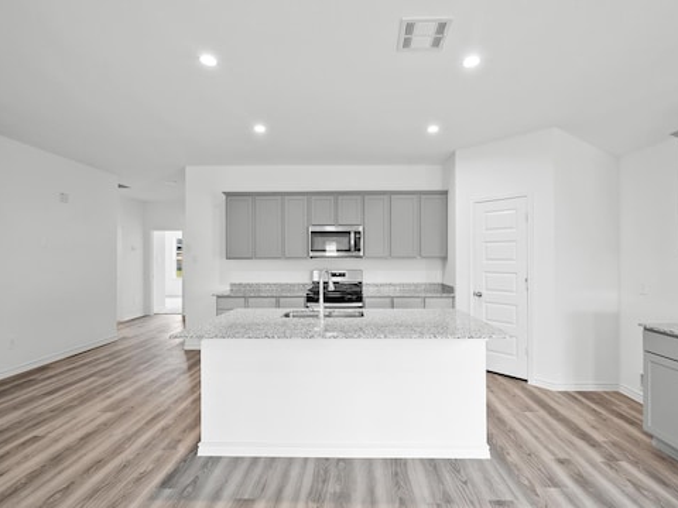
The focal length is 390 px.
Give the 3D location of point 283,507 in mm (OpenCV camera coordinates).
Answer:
(-301, 1397, 2160)

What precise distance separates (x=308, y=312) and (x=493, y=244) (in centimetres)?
242

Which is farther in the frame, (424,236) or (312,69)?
(424,236)

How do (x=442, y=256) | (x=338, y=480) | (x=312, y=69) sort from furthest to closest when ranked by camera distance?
(x=442, y=256) → (x=312, y=69) → (x=338, y=480)

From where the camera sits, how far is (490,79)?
2.95m

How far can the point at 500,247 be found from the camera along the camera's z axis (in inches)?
171

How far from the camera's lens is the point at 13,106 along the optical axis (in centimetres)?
366

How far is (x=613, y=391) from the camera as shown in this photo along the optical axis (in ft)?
12.6

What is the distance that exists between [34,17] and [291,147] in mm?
2724

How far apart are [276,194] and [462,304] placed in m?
2.89

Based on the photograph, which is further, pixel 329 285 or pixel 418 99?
pixel 329 285

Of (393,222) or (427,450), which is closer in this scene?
(427,450)

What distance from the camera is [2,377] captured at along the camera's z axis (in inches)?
178

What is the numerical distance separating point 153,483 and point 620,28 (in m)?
3.95

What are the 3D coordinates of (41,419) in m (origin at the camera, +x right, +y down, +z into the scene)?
(-2.50, 1.40, 3.42)

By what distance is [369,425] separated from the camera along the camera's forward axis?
2.68 metres

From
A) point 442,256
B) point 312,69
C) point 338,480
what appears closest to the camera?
point 338,480

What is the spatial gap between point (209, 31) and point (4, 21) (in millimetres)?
1181

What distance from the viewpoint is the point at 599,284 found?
3.92m

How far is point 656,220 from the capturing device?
3.45 m

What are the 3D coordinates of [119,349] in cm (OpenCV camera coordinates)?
(-322, 141, 591)

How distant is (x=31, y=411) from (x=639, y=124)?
5939 millimetres

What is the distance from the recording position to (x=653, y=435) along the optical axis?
2672 millimetres
